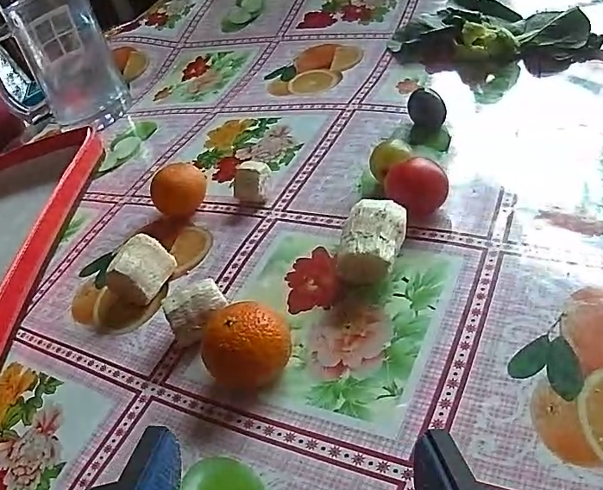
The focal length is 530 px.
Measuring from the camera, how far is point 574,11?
0.361 meters

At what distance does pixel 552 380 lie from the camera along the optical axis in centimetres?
18.3

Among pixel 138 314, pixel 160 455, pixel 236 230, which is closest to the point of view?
pixel 160 455

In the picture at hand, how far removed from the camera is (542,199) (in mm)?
262

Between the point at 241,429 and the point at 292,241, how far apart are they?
0.364 ft

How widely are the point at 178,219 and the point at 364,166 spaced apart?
0.390ft

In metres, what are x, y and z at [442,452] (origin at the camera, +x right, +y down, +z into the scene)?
(0.030, 0.043, 0.102)

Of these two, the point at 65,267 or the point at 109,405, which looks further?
the point at 65,267

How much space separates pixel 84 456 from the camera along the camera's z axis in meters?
0.204

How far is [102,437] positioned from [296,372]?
0.091 meters

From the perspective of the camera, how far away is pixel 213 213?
0.318 metres

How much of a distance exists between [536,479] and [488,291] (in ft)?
0.296

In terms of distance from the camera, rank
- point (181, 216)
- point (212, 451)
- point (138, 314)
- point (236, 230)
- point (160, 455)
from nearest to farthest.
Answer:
point (160, 455) → point (212, 451) → point (138, 314) → point (236, 230) → point (181, 216)

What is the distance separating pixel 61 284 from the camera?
30.6cm

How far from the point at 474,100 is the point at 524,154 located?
0.247 feet

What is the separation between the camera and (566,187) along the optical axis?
26.4 cm

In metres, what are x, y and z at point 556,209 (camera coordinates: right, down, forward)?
(0.132, -0.021, 0.254)

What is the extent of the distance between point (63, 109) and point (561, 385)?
1.564ft

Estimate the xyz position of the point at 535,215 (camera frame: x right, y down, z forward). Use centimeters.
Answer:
(11.9, -1.7, 25.4)

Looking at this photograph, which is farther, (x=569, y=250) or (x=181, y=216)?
(x=181, y=216)

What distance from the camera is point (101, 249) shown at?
322mm

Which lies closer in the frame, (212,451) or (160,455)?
(160,455)

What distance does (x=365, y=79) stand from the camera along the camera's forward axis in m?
0.410
